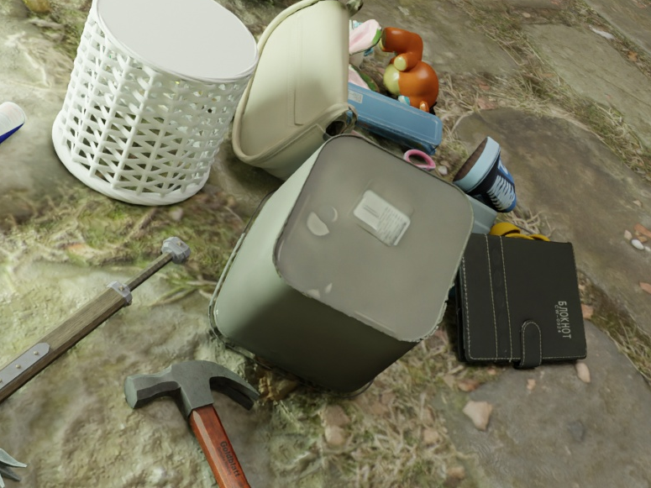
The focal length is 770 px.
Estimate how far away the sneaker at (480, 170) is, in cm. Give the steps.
Edge pixels: (463, 164), (516, 206)
Real span parallel to the image plane ~ 9.8 cm
Span in pixels = sqrt((516 - 463)**2 + (206 - 164)**2) = 68 px
Depth = focal length * real span / span in pixels = 770 * 9.8 / 68 = 111.0 cm
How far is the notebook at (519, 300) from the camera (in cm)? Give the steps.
Edge pixels: (519, 237), (519, 368)
Real span parallel to the image plane ~ 16.9 cm
Span in pixels = 368 - 237 = 131 px
Depth = focal length * real span / span in pixels = 770 * 16.9 / 131 = 99.3 cm
